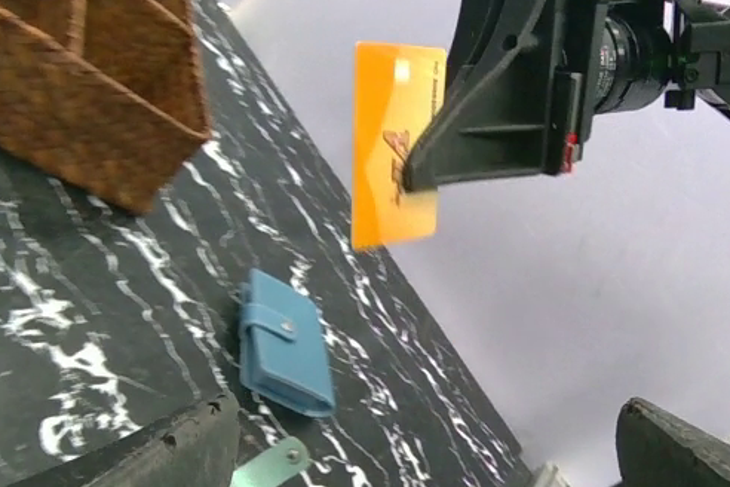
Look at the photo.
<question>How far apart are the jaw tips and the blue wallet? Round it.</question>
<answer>Something like 31 cm.</answer>
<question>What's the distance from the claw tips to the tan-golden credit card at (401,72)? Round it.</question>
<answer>My estimate: 18 cm.</answer>
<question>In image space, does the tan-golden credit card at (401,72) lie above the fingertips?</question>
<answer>Yes.</answer>
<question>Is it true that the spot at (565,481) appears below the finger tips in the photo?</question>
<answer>Yes.</answer>
